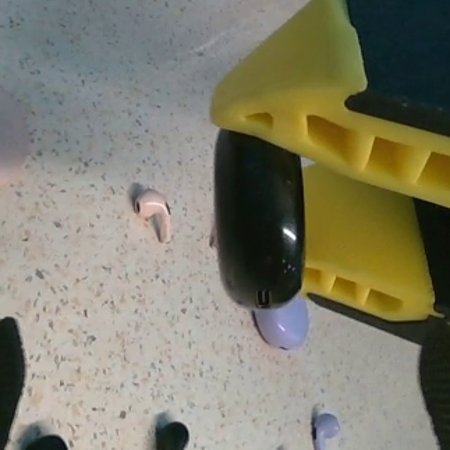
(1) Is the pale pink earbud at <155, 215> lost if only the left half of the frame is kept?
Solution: No
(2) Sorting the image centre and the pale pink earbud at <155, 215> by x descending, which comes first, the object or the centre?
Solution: The centre
